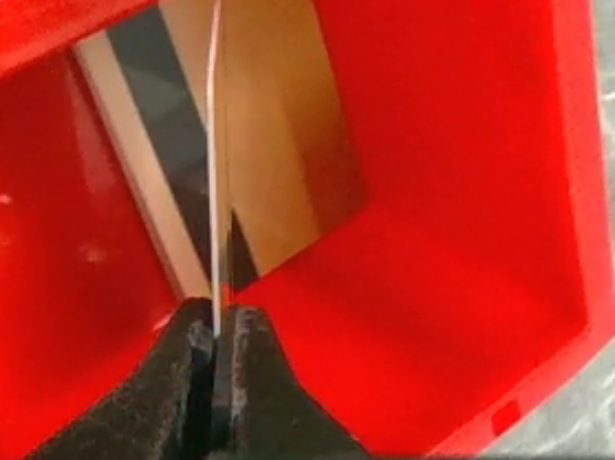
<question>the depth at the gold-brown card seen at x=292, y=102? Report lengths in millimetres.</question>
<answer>roughly 223 millimetres</answer>
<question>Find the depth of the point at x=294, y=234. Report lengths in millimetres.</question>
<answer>roughly 237 millimetres</answer>
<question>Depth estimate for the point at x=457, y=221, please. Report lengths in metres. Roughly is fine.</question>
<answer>roughly 0.21 metres</answer>
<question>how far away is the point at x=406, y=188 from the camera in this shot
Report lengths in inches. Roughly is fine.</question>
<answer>roughly 9 inches</answer>
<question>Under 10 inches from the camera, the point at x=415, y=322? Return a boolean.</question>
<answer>true</answer>
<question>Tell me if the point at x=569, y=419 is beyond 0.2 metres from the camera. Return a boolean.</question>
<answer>true</answer>
